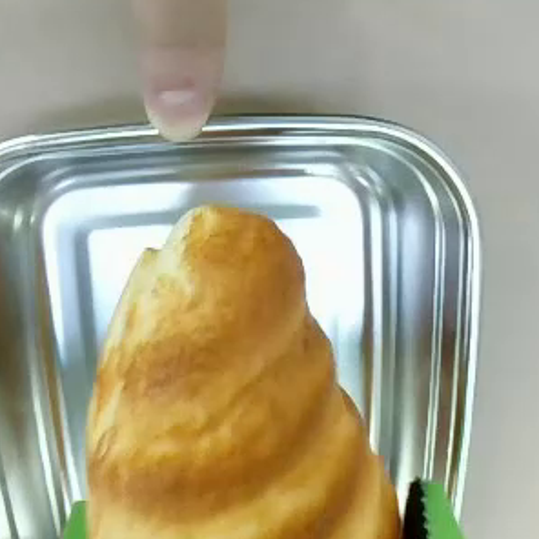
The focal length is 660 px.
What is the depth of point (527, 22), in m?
0.173
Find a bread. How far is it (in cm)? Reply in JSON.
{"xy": [243, 516], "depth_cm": 10.1}
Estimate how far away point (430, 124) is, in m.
0.185
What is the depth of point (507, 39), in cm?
17.6
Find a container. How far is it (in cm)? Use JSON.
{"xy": [40, 228], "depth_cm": 19.0}
